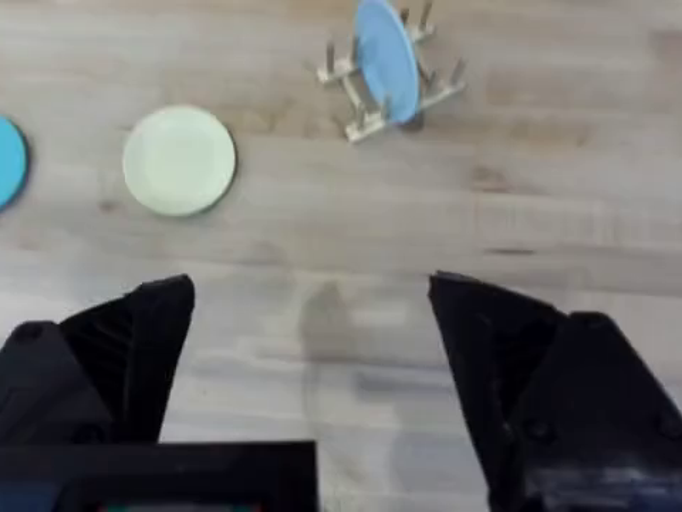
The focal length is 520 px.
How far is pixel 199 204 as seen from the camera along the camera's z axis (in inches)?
20.36

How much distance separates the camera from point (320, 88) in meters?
0.533

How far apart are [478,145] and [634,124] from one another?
15.6 cm

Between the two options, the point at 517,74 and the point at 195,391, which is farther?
the point at 517,74

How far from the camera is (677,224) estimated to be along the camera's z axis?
1.719 ft

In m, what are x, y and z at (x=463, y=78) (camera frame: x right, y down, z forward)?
(0.125, -0.181, 0.537)

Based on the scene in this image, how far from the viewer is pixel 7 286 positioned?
0.508m

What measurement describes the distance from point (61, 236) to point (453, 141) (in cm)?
40.9

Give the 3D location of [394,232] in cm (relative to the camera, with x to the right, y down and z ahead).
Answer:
(5.2, -2.3, 51.9)

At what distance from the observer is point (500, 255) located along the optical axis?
51.8cm

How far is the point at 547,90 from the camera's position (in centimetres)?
53.7

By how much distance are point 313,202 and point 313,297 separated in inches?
3.75

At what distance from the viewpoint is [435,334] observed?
1.673 ft

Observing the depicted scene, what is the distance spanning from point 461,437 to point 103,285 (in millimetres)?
380

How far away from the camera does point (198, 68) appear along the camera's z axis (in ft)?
1.752

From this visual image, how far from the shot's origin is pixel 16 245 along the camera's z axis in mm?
512

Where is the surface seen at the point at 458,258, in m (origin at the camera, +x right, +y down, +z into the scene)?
(0.114, 0.002, 0.517)

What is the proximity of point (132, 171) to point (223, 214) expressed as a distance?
0.105 meters

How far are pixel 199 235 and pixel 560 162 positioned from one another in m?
0.367

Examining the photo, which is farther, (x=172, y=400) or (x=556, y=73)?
(x=556, y=73)

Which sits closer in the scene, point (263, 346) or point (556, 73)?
point (263, 346)
